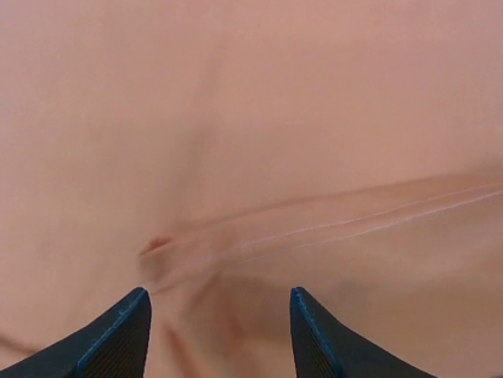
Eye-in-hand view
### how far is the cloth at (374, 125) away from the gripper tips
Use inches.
3.5 inches away.

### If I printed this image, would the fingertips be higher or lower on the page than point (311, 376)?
In the image, the fingertips appear higher than point (311, 376).

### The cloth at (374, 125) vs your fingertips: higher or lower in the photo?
The cloth at (374, 125) is higher in the photo.

